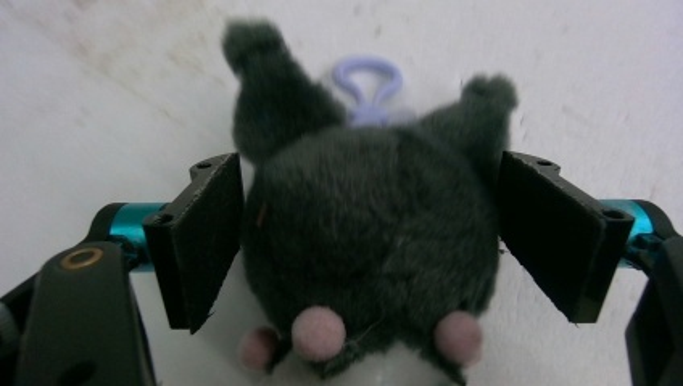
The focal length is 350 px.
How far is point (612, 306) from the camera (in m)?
0.116
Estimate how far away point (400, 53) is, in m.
0.146
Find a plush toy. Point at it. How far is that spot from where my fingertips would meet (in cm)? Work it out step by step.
Where the fingertips would meet: at (368, 213), depth ≈ 11.2 cm
Plush toy: at (371, 229), depth ≈ 6.9 cm
Ahead = object depth - fingertip depth = 6.9 - 11.2 = -4.3 cm
Right of the fingertips ≈ -0.3 cm
Down from the fingertips ≈ 0.1 cm
Total distance = √(ahead² + right² + down²) = √((-4.3)² + (-0.3)² + 0.1²) = 4.3 cm
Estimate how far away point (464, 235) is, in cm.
7.8
